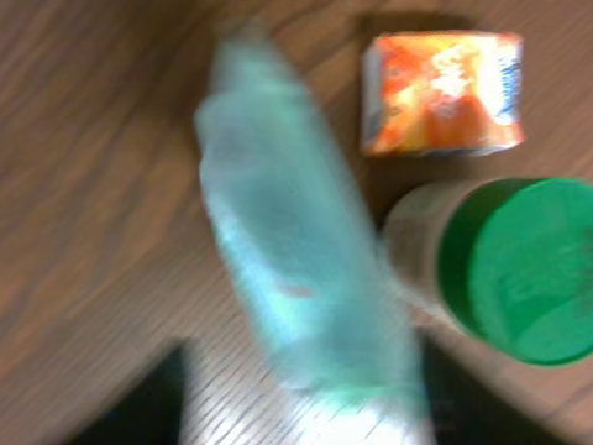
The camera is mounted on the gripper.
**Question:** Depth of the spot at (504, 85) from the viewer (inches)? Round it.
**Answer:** 7

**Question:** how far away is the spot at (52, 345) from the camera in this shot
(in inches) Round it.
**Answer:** 8

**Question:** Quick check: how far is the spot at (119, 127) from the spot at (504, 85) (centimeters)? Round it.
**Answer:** 18

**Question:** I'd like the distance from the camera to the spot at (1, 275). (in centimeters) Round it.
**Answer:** 19

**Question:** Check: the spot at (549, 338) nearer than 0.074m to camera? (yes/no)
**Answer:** No.

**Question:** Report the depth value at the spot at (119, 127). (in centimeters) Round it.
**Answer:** 19

